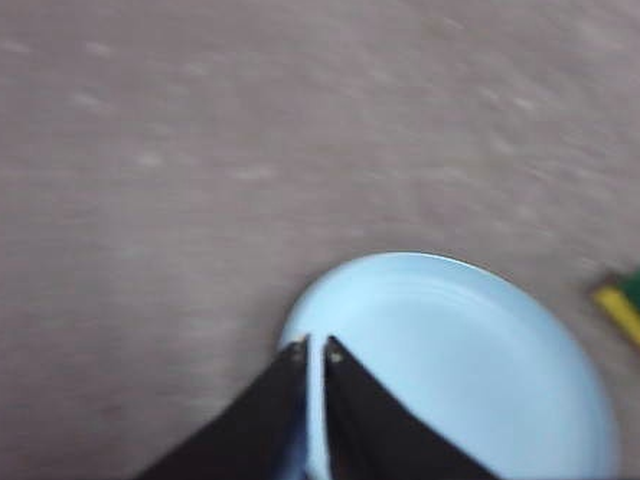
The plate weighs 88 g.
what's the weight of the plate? 88 g
How far does the spot at pixel (242, 16) lie from the point of view of this shot? 25.2 in
I need to know which of the spot at pixel (467, 430) and the spot at pixel (72, 45) is farther from the camera. the spot at pixel (72, 45)
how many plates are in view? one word One
The tabletop seen at (134, 139) — depth? 19.1 in
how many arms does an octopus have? Eight arms
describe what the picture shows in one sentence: A blurry close view of a light blue plate on a grey-brown surface, with dark gripper fingers at the bottom and a green and yellow item at the right edge.
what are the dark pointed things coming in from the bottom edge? Gripper fingers
